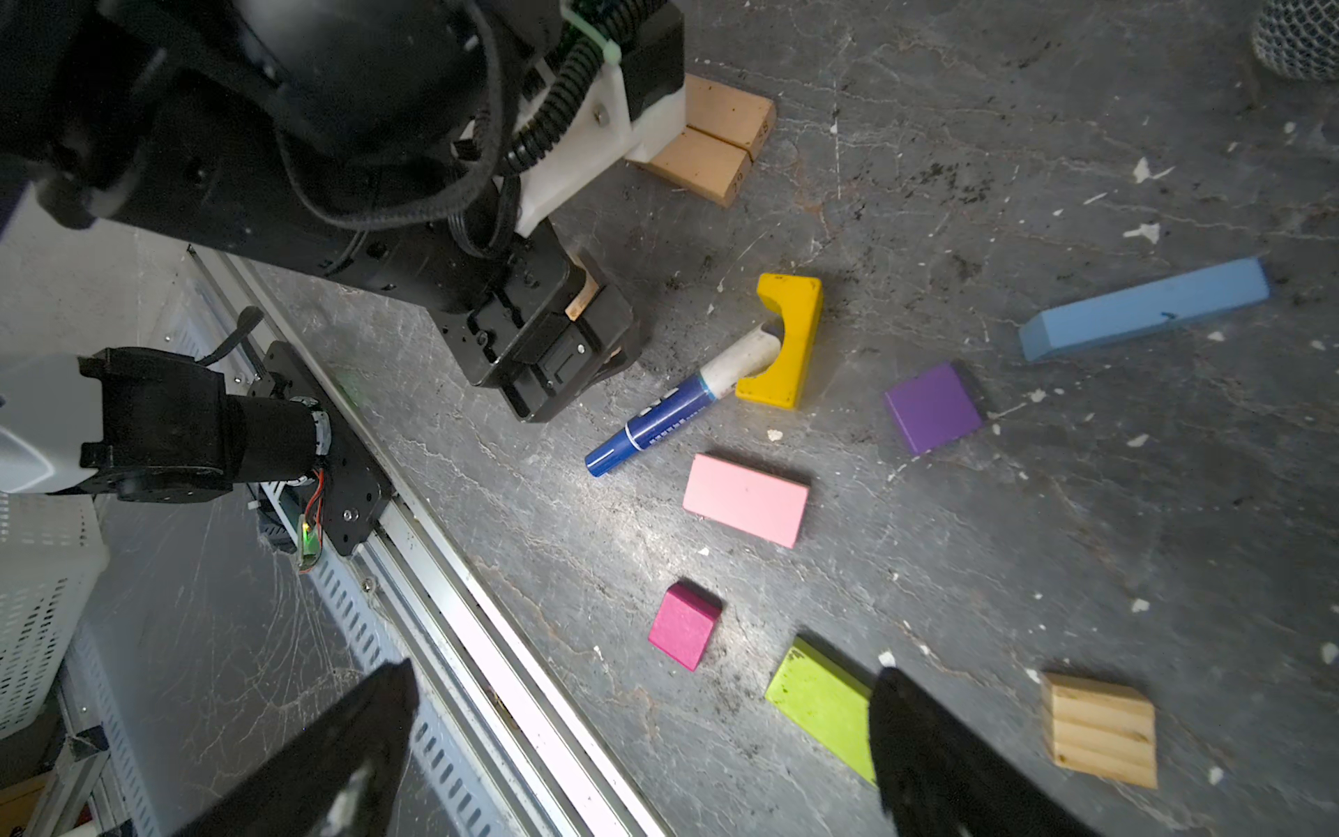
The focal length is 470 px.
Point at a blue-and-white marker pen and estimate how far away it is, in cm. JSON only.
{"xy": [755, 350], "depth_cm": 23.7}
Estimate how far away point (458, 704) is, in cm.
32.5
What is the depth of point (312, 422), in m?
0.384
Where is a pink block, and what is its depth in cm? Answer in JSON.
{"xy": [755, 501], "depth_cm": 23.6}
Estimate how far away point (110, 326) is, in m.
0.529
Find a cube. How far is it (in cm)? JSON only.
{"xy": [932, 408], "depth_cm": 20.6}
